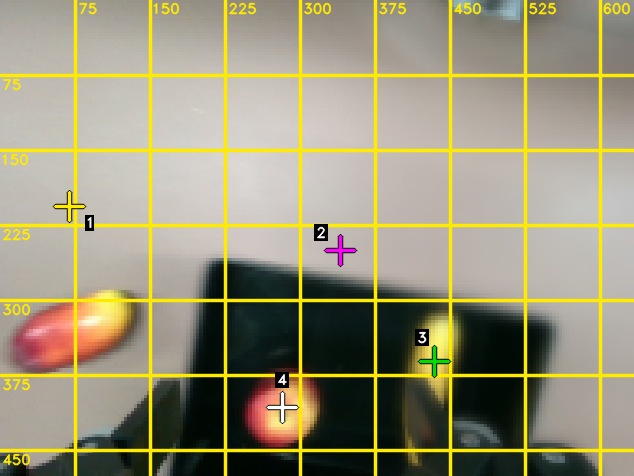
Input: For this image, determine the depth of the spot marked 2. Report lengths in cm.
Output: 43.6
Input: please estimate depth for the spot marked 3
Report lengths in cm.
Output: 39.6
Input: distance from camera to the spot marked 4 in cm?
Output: 37.4
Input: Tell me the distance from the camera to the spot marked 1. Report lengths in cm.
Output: 42.0
